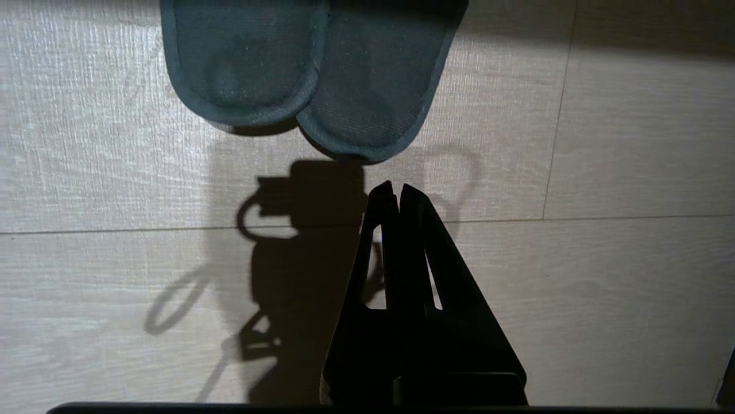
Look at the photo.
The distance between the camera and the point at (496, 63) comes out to 24.0 cm.
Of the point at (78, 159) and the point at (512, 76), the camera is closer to the point at (78, 159).
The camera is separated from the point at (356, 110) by 19.5 cm.
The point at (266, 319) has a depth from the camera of 24.7 cm.
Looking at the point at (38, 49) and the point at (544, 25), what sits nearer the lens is the point at (38, 49).
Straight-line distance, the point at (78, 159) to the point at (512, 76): 26.4 cm.
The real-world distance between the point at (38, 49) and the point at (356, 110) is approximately 15.9 cm.
